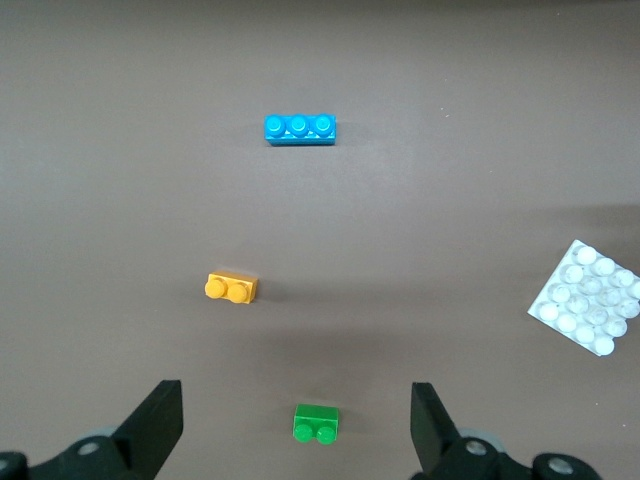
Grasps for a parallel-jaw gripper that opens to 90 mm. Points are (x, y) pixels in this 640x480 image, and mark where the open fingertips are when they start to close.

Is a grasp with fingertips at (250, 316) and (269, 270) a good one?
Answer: No

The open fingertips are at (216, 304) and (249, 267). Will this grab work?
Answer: Yes

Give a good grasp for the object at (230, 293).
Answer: [[228, 303], [237, 267]]

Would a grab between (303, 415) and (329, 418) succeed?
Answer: No

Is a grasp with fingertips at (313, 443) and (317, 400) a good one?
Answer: Yes

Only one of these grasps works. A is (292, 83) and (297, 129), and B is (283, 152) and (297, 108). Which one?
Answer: B

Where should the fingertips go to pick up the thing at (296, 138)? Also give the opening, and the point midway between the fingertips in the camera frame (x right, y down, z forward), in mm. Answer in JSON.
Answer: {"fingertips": [[300, 111], [301, 150]], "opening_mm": 53, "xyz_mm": [-30, -157, 535]}

